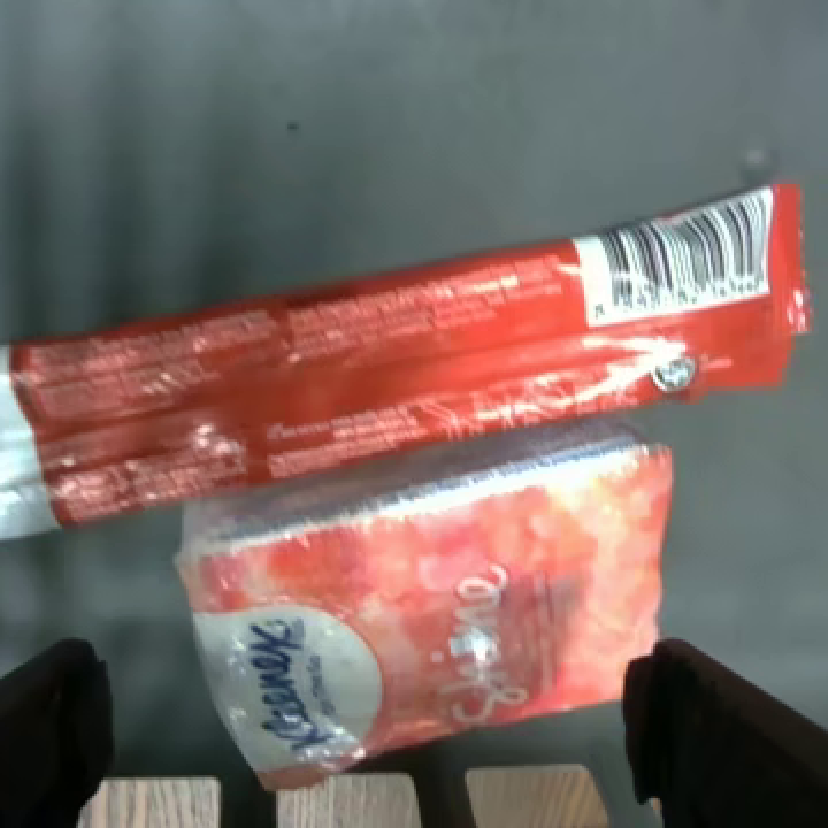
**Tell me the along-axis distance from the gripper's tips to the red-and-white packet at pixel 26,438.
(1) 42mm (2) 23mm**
(2) 23mm

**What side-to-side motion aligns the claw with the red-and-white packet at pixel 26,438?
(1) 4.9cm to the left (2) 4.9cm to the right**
(1) 4.9cm to the left

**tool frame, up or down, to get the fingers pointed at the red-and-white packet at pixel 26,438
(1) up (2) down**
(1) up

